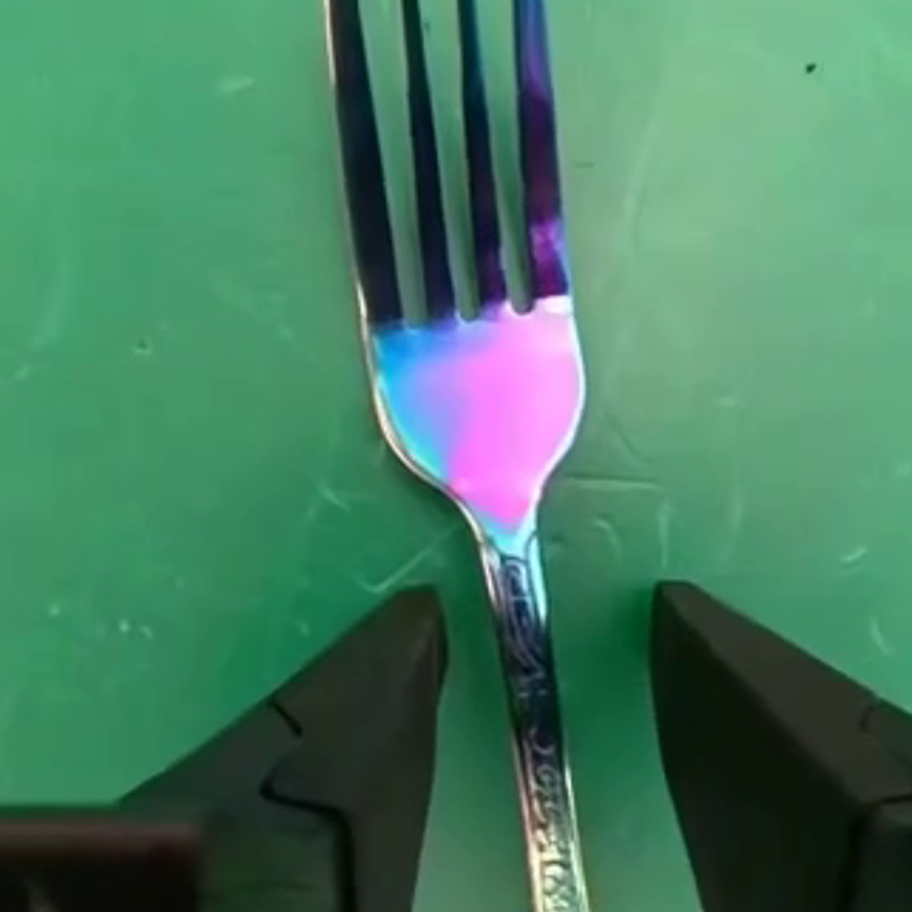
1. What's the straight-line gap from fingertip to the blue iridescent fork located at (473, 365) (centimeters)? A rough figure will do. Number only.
3
